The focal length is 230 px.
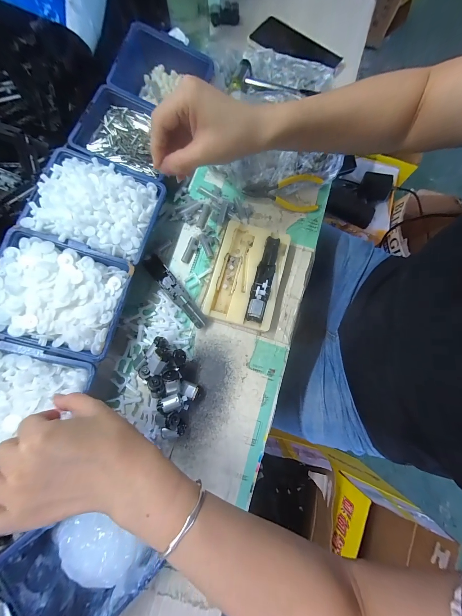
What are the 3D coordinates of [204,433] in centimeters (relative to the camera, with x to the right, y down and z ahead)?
(-3.3, 15.6, 28.4)

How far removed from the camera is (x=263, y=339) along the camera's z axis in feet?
1.01

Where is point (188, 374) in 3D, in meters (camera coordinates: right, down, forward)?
(-0.055, 0.087, 0.300)

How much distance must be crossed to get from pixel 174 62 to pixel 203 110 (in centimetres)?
26.1

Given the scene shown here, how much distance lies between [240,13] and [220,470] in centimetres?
74.7

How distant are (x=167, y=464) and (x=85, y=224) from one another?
26.7 centimetres

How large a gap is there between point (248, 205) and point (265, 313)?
6.79 inches

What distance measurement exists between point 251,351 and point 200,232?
0.606ft

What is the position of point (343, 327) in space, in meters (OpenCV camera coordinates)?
(0.193, 0.034, 0.392)

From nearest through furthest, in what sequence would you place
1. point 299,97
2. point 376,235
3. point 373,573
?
point 373,573 → point 299,97 → point 376,235

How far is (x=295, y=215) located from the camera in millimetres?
349

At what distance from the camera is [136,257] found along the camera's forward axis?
282mm

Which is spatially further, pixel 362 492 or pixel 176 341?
pixel 362 492

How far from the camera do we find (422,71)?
0.803ft

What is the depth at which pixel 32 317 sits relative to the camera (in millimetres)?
240

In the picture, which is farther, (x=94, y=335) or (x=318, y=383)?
(x=318, y=383)

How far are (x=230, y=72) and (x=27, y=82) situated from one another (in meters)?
0.29

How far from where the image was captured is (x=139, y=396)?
11.34 inches

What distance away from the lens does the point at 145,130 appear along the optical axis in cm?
32.6

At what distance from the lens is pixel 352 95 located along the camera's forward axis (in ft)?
0.81

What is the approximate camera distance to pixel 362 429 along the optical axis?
1.178ft

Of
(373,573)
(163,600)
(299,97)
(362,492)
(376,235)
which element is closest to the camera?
(373,573)

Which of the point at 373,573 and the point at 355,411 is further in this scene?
the point at 355,411
